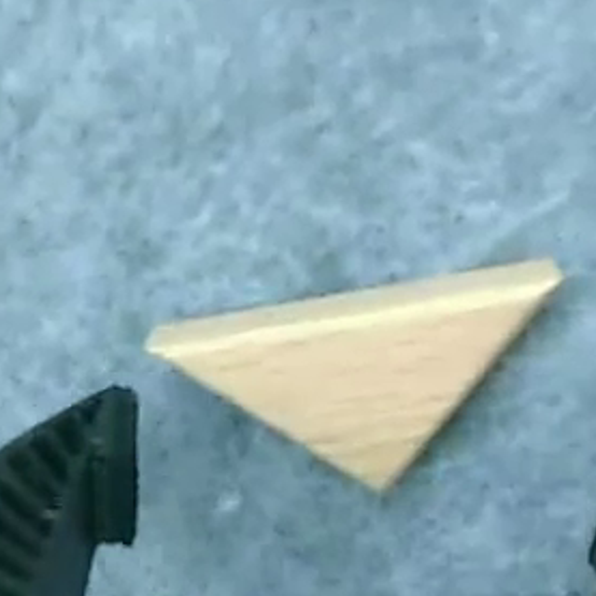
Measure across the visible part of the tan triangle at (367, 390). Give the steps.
Actual size ≈ 2.4 cm
Edges: (351, 294), (385, 489)
Size in the image = sqrt((385 - 351)^2 + (489 - 294)^2) = 198 px
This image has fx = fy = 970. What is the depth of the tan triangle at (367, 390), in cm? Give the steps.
Depth = focal length * actual size / size in the image = 970 * 2.4 / 198 = 11.8 cm
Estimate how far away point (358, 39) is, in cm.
11.2
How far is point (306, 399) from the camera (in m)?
0.116
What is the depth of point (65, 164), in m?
0.122
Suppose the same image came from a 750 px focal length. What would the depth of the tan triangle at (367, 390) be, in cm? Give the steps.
Depth = focal length * actual size / size in the image = 750 * 2.4 / 198 = 9.1 cm
